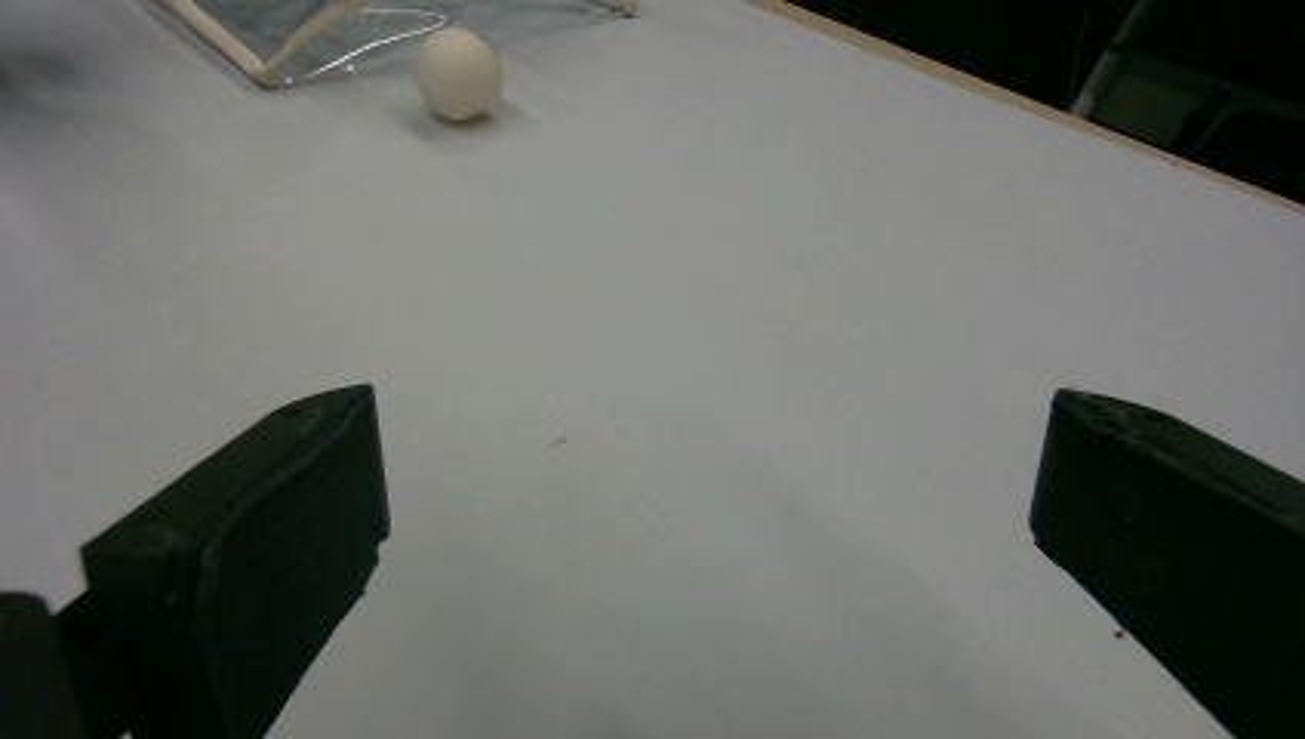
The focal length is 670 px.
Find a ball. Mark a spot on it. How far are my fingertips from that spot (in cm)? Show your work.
Where the fingertips would meet: at (704, 407), depth ≈ 11.2 cm
Ball: at (460, 75), depth ≈ 29.5 cm
Ahead = object depth − fingertip depth = 29.5 − 11.2 = 18.3 cm
Right of the fingertips ≈ -9.4 cm
Down from the fingertips ≈ -13.6 cm
Distance = √(ahead² + right² + down²) = √(18.3² + (-9.4)² + (-13.6)²) = 24.7 cm
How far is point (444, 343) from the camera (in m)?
0.216
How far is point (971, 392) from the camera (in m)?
0.227
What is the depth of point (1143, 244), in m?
0.309
